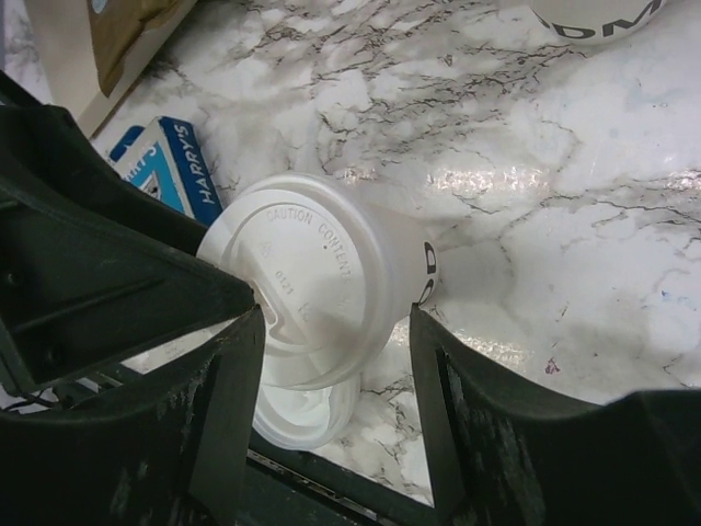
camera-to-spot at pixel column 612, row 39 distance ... 20.4 centimeters
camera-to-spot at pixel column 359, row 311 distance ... 15.2 centimeters
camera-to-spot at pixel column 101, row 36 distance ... 36.4 centimeters
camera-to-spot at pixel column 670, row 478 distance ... 3.2 centimeters
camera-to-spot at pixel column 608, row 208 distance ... 21.2 centimeters
